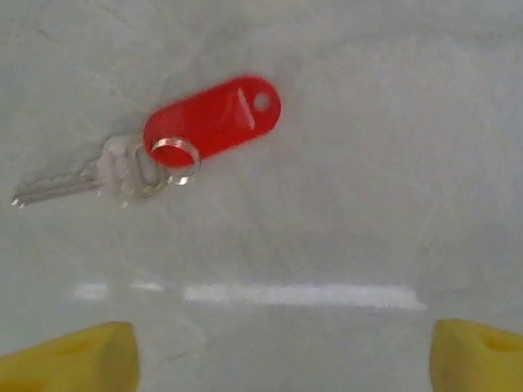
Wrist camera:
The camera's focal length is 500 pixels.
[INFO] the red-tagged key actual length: 4.9 cm
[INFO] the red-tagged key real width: 2.2 cm
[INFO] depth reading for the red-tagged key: 17.3 cm
